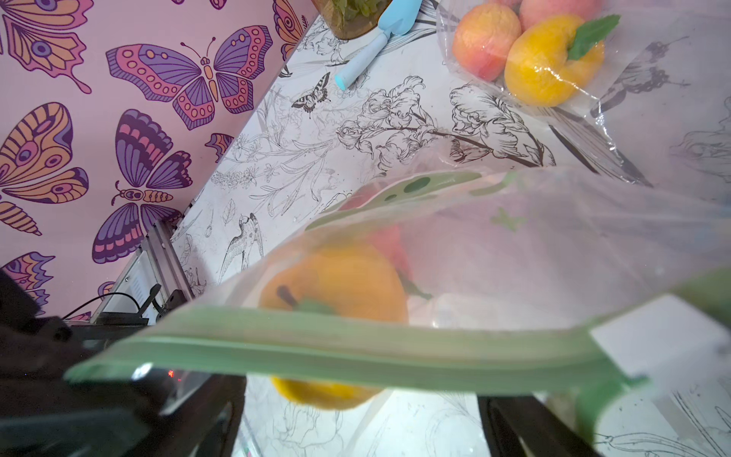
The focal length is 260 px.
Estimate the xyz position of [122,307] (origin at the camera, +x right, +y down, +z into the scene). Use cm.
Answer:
(-51.6, 17.0, 56.0)

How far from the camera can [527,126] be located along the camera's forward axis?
0.28 meters

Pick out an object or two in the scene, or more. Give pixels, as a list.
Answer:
- green zipper strip (356, 347)

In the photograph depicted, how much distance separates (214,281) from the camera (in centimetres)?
45.0

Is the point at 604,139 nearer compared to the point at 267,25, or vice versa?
the point at 604,139

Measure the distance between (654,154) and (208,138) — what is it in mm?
717

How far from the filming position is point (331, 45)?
484 mm

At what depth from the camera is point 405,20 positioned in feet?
1.28

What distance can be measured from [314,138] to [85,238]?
52.4 centimetres

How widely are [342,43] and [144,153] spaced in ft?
1.47

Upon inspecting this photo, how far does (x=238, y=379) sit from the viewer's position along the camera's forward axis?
0.296 feet

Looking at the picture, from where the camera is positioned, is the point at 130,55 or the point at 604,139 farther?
the point at 130,55

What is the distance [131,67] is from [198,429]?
608 mm

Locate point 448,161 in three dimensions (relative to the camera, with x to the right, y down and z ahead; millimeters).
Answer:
(106, -70, 307)

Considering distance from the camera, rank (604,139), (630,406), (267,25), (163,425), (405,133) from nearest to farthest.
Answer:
(163,425) < (630,406) < (604,139) < (405,133) < (267,25)

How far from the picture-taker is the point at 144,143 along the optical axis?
516 mm

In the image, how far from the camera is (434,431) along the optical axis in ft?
0.78

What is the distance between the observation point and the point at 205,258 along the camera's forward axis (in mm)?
480
